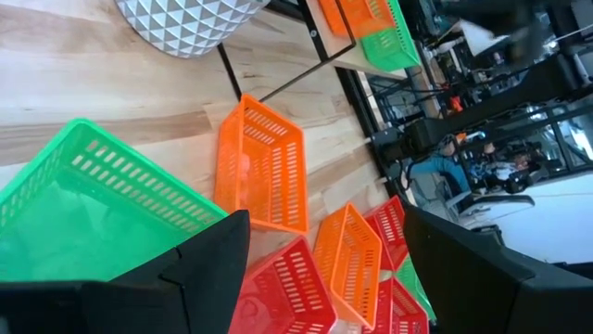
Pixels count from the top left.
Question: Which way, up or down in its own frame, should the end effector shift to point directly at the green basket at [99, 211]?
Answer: down

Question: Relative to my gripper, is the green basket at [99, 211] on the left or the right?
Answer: left

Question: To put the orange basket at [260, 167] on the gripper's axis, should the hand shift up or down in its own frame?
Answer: down

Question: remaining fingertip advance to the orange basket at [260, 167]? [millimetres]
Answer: about 305 millimetres

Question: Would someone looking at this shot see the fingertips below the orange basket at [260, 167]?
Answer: yes

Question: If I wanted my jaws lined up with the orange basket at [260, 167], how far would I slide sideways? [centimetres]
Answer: 6.6 centimetres to the left

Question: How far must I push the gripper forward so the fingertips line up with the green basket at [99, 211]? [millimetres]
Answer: about 125 millimetres

